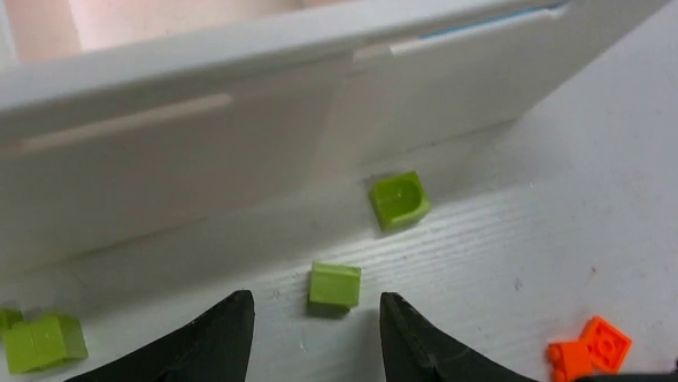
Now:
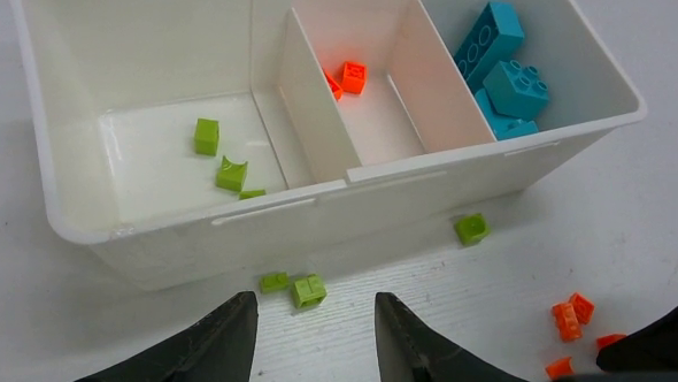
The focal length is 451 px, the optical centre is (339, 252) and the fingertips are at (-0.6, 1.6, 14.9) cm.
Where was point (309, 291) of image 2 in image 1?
[33, 350]
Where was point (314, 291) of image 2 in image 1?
[42, 351]
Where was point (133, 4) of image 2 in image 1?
out of view
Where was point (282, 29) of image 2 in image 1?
out of view
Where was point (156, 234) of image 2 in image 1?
out of view
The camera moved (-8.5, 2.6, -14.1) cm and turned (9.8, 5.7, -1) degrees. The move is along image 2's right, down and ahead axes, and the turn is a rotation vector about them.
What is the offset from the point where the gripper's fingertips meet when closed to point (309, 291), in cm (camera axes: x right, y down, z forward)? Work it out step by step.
Match in image 1: (33, 350)
Lens distortion: small
Without the rotation = (33, 350) rotated by (-9.8, -5.7, 1) degrees = (-61, 440)
Shift in x = -61 - 309 = -370 px
Pixels from centre = -61 - 339 = -400 px
Depth = (focal length · move right - pixels from centre · move ahead) / shift = (451 · (-8.5) - (-400) · (-14.1)) / (-370) = (-3833.5 - 5640) / (-370) = -9473.5 / (-370) = 25.6 cm
Right of the camera = (x - centre x) · depth / focal length = (309 - 339) · 25.6 / 451 = -1.7 cm
Down from the camera = (y - centre y) · depth / focal length = (291 - 252) · 25.6 / 451 = 2.2 cm
Offset = (right, down, depth) - fingertips = (-1.7, 2.2, 25.6) - (-0.6, 1.6, 14.9) = (-1.1, 0.6, 10.7) cm
If I closed now, would that point be between the fingertips? no
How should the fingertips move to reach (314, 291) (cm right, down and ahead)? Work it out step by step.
Match in image 1: (42, 351)
Lens distortion: small
Without the rotation = (42, 351) rotated by (-9.8, -5.7, 1) degrees = (-50, 441)
Shift in x = -50 - 314 = -364 px
Pixels from centre = -50 - 339 = -389 px
Depth = (focal length · move right - pixels from centre · move ahead) / shift = (451 · (-8.5) - (-389) · (-14.1)) / (-364) = (-3833.5 - 5484.9) / (-364) = -9318.4 / (-364) = 25.6 cm
Right of the camera = (x - centre x) · depth / focal length = (314 - 339) · 25.6 / 451 = -1.4 cm
Down from the camera = (y - centre y) · depth / focal length = (291 - 252) · 25.6 / 451 = 2.2 cm
Offset = (right, down, depth) - fingertips = (-1.4, 2.2, 25.6) - (-0.6, 1.6, 14.9) = (-0.8, 0.6, 10.7) cm
If I closed now, would that point be between the fingertips? no
